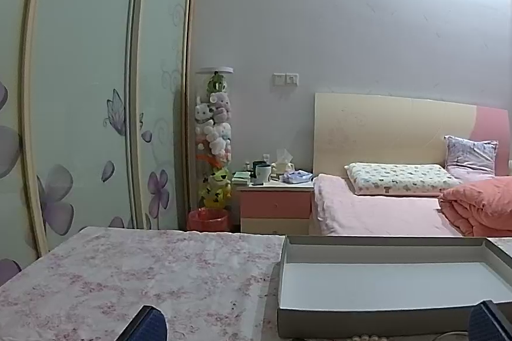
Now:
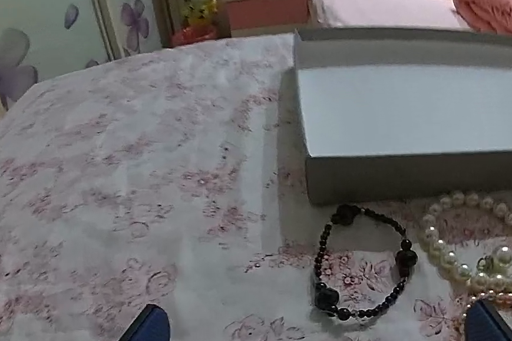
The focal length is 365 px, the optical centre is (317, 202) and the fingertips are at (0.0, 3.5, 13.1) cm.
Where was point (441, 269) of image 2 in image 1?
out of view
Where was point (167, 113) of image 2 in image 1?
[198, 278]
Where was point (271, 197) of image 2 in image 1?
[258, 331]
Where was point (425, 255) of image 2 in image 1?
out of view
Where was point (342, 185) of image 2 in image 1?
[297, 326]
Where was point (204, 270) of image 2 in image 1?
out of view
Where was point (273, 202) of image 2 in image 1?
[258, 334]
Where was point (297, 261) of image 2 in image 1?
out of view
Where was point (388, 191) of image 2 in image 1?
[324, 332]
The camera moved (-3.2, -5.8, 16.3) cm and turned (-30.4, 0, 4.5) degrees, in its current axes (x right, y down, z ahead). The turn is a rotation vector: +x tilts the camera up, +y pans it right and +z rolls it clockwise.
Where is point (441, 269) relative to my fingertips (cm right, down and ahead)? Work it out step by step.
Match in image 1: out of view, so can't triangulate
Estimated depth ≈ 17.6 cm
Right of the camera ≈ 6.3 cm
Down from the camera ≈ 3.4 cm
Offset = (right, down, depth) - fingertips = (6.3, 3.4, 17.6) - (0.0, 3.5, 13.1) = (6.3, -0.1, 4.5) cm
Would the fingertips close on that exact spot? no
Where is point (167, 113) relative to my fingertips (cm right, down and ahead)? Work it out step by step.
Match in image 1: (198, 278)
Lens distortion: too large to triangulate
Estimated depth ≈ 29.2 cm
Right of the camera ≈ -13.1 cm
Down from the camera ≈ -7.7 cm
Offset = (right, down, depth) - fingertips = (-13.1, -7.7, 29.2) - (0.0, 3.5, 13.1) = (-13.1, -11.2, 16.1) cm
Would the fingertips close on that exact spot? no
